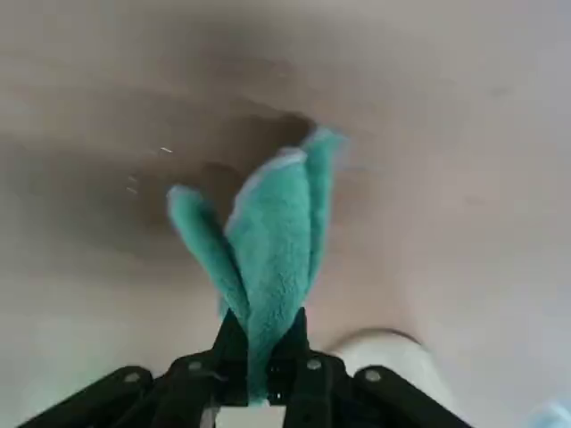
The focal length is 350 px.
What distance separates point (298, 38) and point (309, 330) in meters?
0.282

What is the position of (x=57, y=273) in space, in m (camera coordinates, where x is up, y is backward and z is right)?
(-0.046, -0.281, -0.190)

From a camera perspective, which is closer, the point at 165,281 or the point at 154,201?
the point at 154,201

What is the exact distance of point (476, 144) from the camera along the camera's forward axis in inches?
9.87

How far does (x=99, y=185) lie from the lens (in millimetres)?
237

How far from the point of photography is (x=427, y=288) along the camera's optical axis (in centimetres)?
34.7

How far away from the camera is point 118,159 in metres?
0.227

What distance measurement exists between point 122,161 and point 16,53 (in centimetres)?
7.7

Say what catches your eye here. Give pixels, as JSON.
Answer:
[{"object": "cloth", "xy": [268, 237]}]

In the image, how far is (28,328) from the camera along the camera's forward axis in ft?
1.046

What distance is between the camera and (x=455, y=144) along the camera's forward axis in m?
0.248

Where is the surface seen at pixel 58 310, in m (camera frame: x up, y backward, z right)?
(-0.084, -0.308, -0.207)

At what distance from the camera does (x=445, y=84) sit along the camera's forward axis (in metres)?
0.220

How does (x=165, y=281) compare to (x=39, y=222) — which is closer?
(x=39, y=222)

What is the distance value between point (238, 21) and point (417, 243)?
0.227m

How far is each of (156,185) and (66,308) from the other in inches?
6.44

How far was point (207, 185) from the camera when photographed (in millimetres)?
246

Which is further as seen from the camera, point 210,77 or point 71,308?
point 71,308
